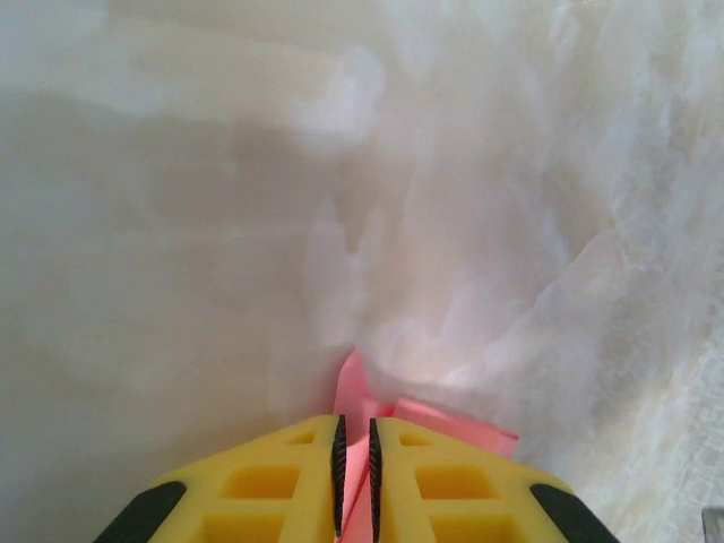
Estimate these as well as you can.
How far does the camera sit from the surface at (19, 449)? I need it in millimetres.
Around 67 mm.
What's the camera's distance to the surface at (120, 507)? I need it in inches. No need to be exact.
Around 3 in.
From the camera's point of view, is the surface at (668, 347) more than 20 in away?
no
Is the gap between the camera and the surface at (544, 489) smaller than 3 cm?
no
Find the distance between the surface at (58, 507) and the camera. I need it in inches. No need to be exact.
Close to 3 in.
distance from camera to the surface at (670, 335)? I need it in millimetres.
Roughly 229 mm.
